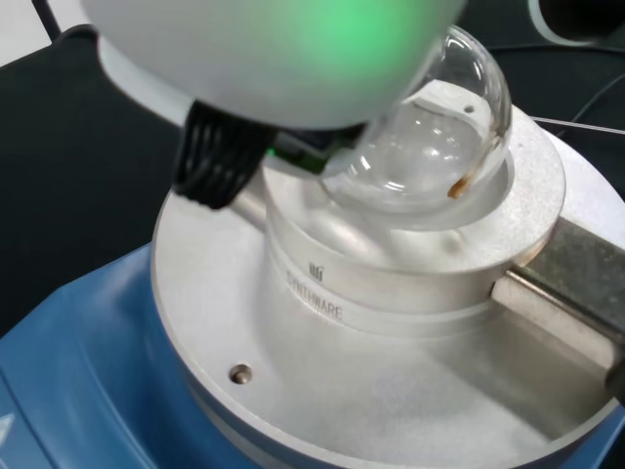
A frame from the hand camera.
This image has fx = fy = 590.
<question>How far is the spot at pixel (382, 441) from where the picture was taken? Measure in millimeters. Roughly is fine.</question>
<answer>134 millimetres.</answer>
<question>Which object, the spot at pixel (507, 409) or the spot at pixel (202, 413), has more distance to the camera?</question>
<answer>The spot at pixel (202, 413).</answer>
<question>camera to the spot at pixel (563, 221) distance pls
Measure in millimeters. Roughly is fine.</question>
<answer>148 millimetres.</answer>
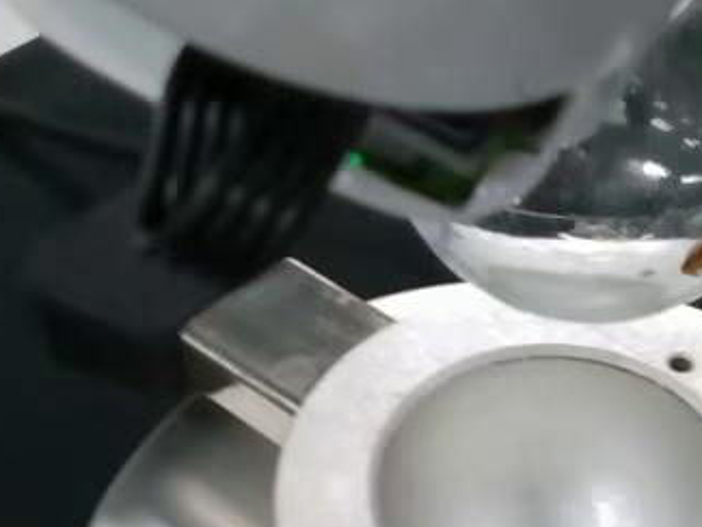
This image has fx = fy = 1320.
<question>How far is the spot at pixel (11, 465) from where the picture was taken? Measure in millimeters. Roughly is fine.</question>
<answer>336 millimetres.</answer>
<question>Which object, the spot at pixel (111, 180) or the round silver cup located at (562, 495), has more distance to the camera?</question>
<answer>The spot at pixel (111, 180).</answer>
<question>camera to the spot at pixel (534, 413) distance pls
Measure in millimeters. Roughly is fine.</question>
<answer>197 millimetres.</answer>
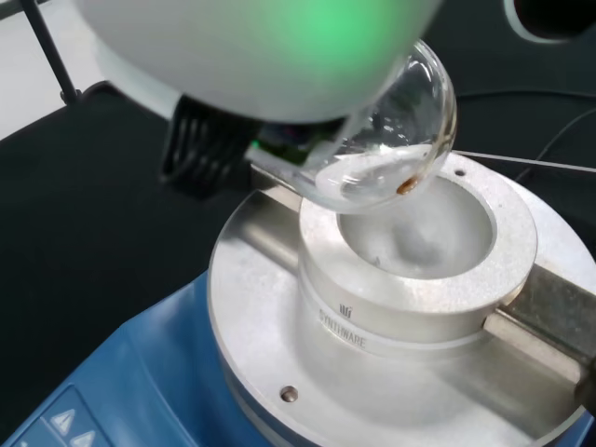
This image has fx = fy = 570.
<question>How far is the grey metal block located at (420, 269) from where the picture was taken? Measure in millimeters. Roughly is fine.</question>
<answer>204 millimetres.</answer>
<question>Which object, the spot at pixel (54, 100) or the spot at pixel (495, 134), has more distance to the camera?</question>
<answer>The spot at pixel (54, 100).</answer>
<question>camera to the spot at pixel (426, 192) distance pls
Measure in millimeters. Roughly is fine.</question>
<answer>209 millimetres.</answer>
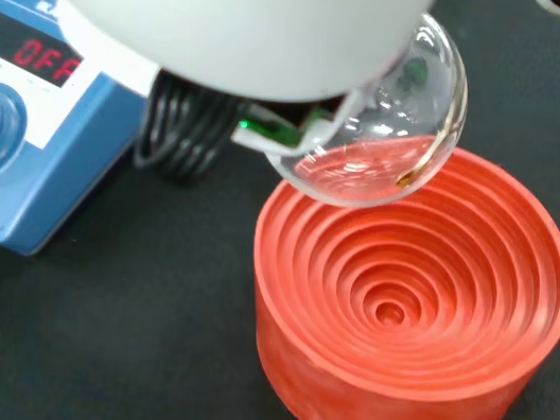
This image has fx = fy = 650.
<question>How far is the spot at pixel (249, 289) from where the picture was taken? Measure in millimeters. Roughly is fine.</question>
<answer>242 millimetres.</answer>
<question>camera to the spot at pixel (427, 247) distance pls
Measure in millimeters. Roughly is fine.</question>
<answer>226 millimetres.</answer>
